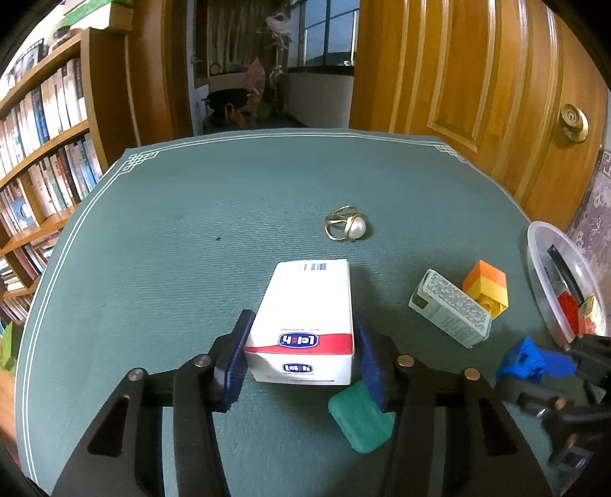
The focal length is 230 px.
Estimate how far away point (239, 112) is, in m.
2.022
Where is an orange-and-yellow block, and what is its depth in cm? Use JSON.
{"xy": [484, 283], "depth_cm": 14.0}
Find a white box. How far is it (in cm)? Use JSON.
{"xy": [440, 301], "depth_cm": 13.8}
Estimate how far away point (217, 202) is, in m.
0.233
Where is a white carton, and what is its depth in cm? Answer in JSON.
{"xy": [300, 338], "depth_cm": 9.5}
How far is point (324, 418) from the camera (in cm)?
10.8
